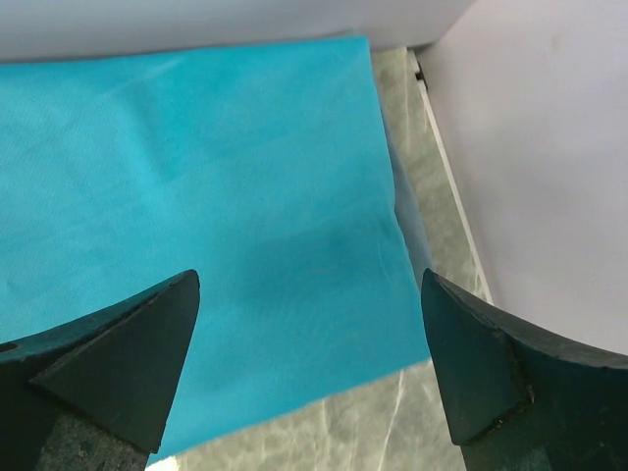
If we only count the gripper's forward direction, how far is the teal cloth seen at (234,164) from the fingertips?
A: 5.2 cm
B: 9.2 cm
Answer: B: 9.2 cm
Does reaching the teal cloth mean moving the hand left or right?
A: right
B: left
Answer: B: left
